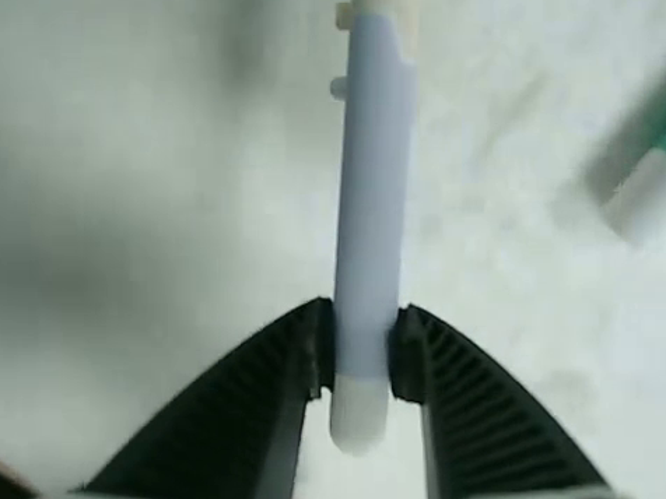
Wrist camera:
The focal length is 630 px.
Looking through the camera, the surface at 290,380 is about 0.111 m away.
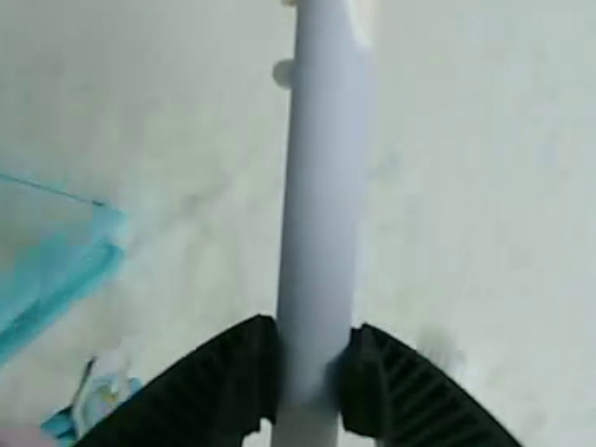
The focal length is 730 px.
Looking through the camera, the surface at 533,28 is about 0.317 m away.
